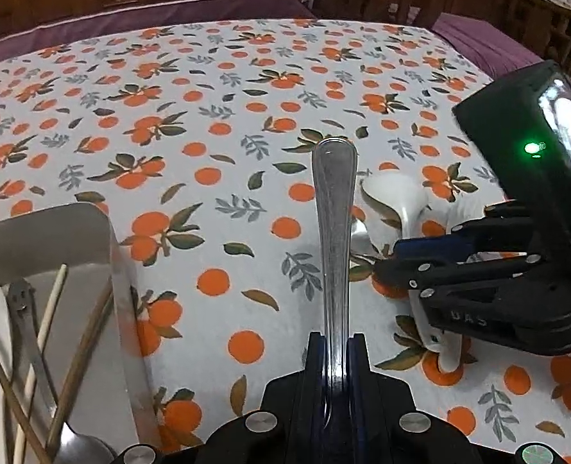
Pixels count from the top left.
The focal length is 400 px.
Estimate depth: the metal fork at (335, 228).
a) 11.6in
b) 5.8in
b
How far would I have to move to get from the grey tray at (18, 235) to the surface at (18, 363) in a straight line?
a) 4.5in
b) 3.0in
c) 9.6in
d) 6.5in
b
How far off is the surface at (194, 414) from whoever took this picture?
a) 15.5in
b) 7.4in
b
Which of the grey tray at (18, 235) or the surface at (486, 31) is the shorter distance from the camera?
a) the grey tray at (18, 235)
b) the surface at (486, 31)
a
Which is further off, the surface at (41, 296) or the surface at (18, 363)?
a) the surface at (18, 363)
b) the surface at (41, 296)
b
